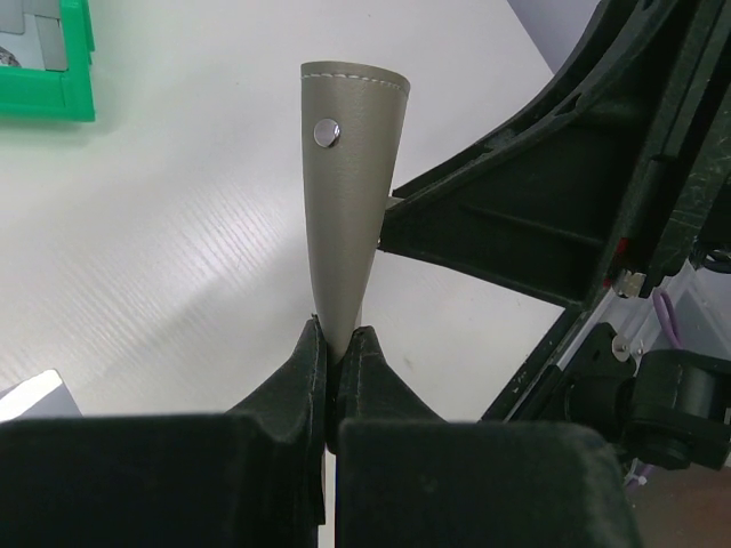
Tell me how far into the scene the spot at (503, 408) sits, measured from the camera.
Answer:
About 421 mm
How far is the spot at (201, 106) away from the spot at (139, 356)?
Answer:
About 191 mm
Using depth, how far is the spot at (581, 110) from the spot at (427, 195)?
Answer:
About 55 mm
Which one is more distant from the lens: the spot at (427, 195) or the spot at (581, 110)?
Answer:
The spot at (427, 195)
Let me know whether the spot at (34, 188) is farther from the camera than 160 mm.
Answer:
Yes
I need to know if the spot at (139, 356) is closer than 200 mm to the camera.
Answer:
No
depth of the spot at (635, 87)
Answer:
About 127 mm
